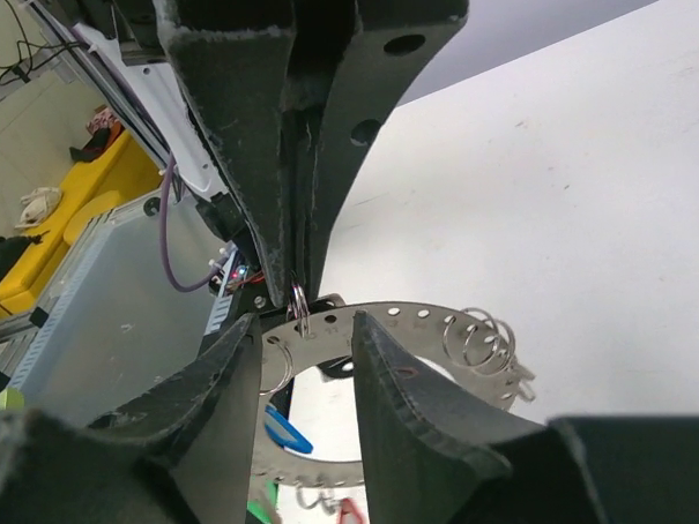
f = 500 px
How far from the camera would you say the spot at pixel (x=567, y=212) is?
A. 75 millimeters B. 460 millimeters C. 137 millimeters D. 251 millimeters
B
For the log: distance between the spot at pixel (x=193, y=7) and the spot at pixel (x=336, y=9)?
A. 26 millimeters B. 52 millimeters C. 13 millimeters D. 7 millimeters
A
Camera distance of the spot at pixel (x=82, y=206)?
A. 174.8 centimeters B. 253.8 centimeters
B
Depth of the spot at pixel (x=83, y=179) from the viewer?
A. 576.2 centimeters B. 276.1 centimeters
B
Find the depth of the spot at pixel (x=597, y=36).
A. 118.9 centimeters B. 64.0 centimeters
B
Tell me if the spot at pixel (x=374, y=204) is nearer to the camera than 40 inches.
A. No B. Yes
B
